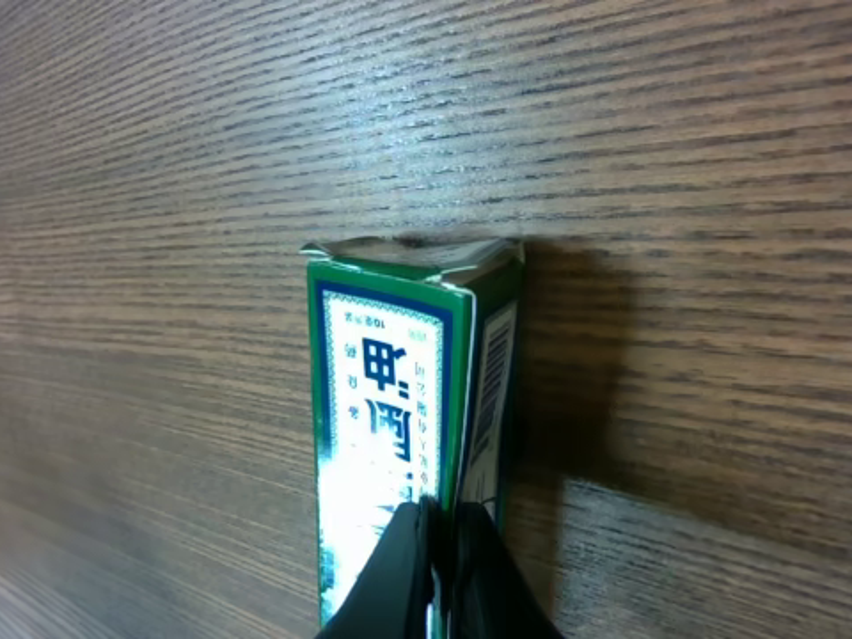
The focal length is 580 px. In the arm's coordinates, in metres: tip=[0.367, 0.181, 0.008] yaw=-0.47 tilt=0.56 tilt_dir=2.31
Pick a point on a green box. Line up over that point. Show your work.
Green box: at (396, 400)
Where the gripper would land: (493, 480)
Offset right in the picture ~ -0.005 m
Offset up in the picture ~ 0.023 m
Picture right, in the arm's axes = (cos(yaw), sin(yaw)) = (cos(-0.47), sin(-0.47)) = (0.892, -0.453)
Picture up, in the arm's axes = (-sin(yaw), cos(yaw)) = (0.453, 0.892)
Move = offset right * picture right + offset up * picture up = -0.005 * (0.892, -0.453) + 0.023 * (0.453, 0.892) = (0.006, 0.023) m
Goal = tip + move = (0.367, 0.181) + (0.006, 0.023) = (0.373, 0.204) m
Distance to move = sqrt(0.006**2 + 0.023**2) = 0.024 m
Lined up already (within 0.02 m)? 0.024 >= 0.02, so no
